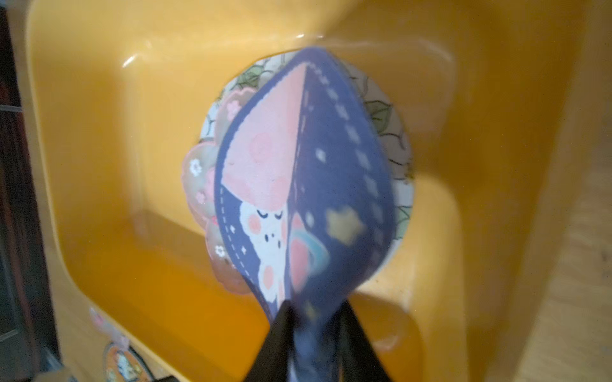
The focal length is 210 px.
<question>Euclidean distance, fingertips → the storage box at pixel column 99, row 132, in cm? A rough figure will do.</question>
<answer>27 cm</answer>
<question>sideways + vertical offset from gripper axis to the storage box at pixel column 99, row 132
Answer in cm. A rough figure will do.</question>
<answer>22 cm to the left, then 4 cm up</answer>
